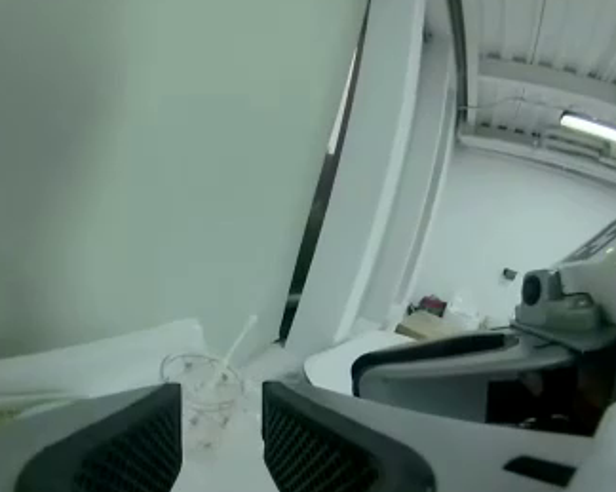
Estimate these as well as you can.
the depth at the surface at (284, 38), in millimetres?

Around 622 millimetres

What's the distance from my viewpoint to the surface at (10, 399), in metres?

Around 0.157 metres

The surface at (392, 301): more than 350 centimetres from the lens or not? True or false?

False

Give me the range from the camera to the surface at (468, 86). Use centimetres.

Around 270.8 centimetres

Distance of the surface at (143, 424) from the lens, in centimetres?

Around 6.3 centimetres

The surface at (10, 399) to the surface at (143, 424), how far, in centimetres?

Around 26.7 centimetres

